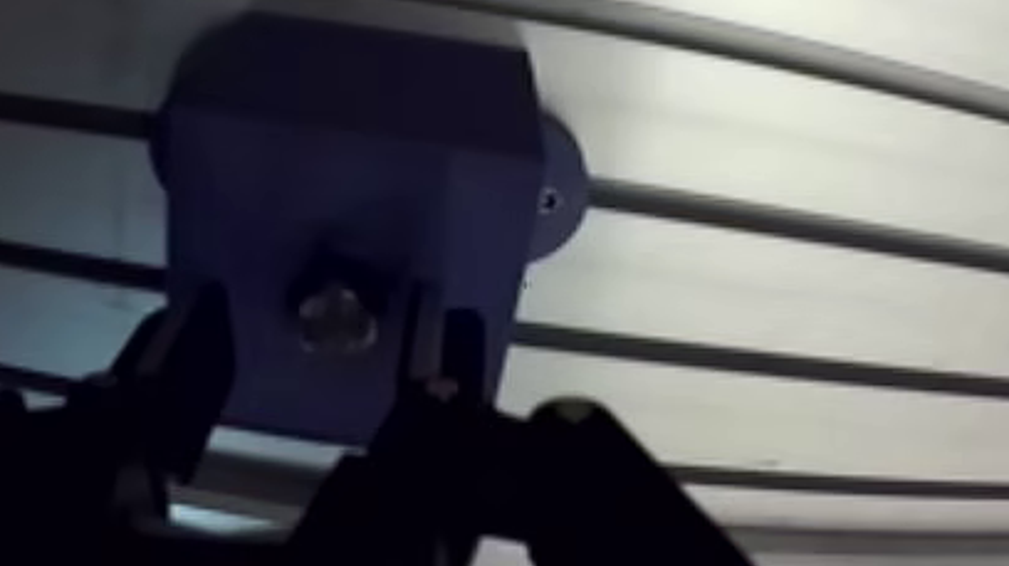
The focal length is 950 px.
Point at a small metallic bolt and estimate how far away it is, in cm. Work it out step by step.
Position in the image: (332, 315)
Edges: (298, 320), (374, 320)
Apparent span = 374 − 298 = 76 px
Physical span ≈ 1.6 cm
Depth = focal length × physical span / apparent span = 950 × 1.6 / 76 = 20.0 cm
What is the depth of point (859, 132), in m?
0.255
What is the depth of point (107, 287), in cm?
27.7
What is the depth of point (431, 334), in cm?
16.9
